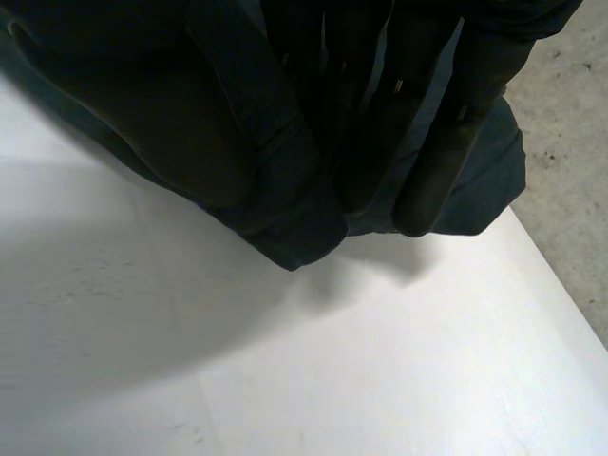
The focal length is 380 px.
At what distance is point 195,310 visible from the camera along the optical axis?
11.9 cm

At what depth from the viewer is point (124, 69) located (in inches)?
2.52

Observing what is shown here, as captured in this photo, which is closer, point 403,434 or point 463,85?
point 463,85

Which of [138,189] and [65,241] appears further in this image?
[138,189]

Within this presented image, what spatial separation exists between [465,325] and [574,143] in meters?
0.40

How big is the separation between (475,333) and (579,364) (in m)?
0.20

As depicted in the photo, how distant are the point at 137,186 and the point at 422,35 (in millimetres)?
103

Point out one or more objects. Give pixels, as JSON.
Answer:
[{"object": "cloth", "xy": [294, 229]}]

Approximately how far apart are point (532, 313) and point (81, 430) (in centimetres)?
36.8

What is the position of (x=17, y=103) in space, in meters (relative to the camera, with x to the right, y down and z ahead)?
(-0.089, -0.038, 0.116)

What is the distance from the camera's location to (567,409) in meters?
0.28

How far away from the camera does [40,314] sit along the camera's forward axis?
0.298 ft

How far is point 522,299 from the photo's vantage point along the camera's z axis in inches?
13.31

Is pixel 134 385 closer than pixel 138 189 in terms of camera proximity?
Yes

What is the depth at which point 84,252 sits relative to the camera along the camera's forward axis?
106 mm

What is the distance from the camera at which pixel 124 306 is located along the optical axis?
10.5cm

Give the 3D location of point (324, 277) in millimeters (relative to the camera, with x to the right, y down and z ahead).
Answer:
(11, 24, 169)

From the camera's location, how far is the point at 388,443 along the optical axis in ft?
0.47
